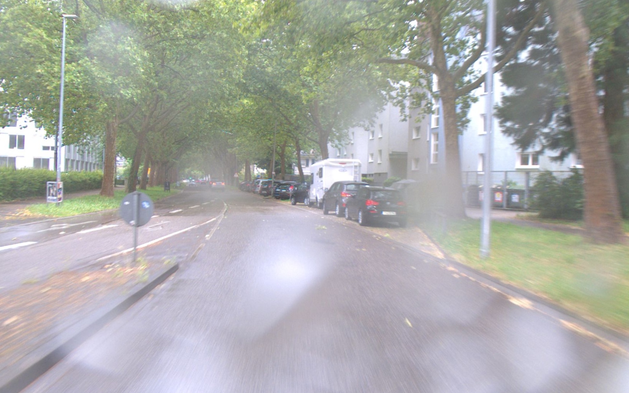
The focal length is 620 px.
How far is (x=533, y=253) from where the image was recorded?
1210cm

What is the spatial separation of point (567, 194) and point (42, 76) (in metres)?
28.0

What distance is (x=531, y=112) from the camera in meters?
25.5

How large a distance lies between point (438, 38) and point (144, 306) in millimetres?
16500

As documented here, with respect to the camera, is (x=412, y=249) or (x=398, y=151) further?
(x=398, y=151)

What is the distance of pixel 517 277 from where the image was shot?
9193 mm

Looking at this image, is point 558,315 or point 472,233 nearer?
point 558,315

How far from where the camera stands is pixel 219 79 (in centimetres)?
4139

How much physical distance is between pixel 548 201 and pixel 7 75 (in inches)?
1101

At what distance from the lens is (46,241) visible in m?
14.8

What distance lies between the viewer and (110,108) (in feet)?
110

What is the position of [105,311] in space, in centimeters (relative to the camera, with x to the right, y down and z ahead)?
(-224, 118, 681)

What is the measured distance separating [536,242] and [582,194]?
34.4 feet

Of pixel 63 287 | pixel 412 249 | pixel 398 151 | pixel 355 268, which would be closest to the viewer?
pixel 63 287

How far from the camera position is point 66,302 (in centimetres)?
705

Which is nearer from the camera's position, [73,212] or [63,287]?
[63,287]

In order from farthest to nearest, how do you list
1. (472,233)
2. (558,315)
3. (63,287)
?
(472,233) → (63,287) → (558,315)

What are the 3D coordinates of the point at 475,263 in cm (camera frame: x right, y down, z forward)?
(287, 114, 1107)

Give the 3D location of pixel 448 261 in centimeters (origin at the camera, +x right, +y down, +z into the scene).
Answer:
(262, 120, 1217)

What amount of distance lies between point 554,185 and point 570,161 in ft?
48.0

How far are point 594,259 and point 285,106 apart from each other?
1725 inches

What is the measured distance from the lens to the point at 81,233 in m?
17.1

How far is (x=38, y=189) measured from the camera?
4196cm
